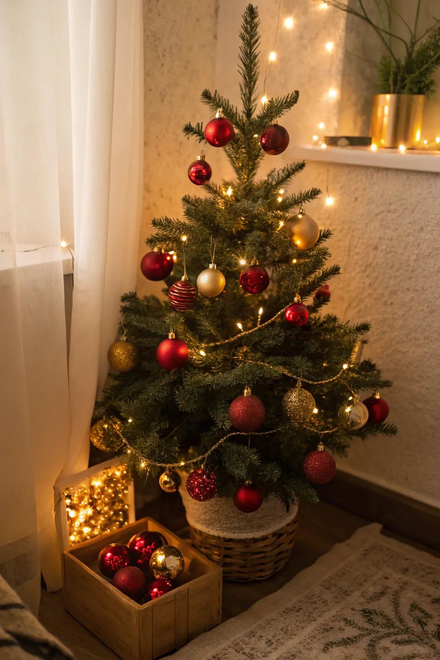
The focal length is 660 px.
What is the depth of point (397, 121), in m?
1.735
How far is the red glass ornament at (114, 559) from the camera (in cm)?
145.0
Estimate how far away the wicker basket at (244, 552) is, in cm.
157.3
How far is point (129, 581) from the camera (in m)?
1.375
